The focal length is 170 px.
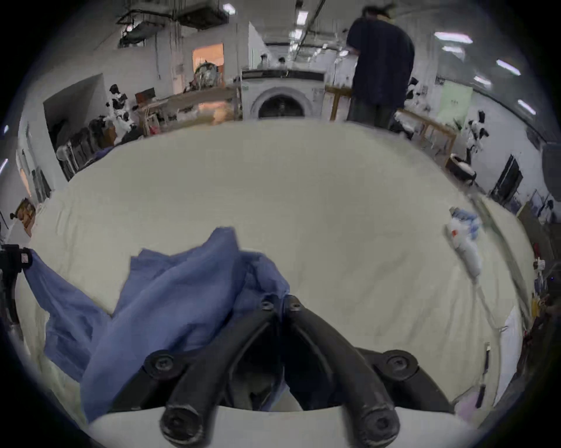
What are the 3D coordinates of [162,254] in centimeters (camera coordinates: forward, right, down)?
(20.0, -17.0, 4.4)

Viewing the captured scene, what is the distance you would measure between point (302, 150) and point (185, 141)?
449 mm

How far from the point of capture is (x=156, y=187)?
0.315 m

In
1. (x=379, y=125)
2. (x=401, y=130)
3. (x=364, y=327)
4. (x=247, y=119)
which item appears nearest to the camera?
(x=364, y=327)

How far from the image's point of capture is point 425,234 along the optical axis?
0.233 m

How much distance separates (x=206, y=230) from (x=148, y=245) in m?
0.107

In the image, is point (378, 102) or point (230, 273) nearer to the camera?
point (230, 273)

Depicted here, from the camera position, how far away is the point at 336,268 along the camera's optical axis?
7.89 inches

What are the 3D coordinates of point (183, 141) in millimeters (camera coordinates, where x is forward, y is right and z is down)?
(514, -372, -317)

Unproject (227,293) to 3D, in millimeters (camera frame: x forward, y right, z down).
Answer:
(137, -48, 63)

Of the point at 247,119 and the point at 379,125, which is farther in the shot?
the point at 247,119

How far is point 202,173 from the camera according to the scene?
1.128ft

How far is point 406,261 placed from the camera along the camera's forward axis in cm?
20.1

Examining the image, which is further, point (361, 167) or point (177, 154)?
point (177, 154)

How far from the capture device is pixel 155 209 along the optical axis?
10.49 inches

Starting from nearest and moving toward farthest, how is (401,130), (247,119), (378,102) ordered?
(378,102)
(247,119)
(401,130)

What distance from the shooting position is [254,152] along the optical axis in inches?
16.06

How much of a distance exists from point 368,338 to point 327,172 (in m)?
0.316

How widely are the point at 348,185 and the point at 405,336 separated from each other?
11.23 inches

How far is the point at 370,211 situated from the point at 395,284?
13.8cm

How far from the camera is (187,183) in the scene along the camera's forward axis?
0.318m

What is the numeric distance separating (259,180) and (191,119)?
5.881 ft

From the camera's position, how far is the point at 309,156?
39.6 centimetres
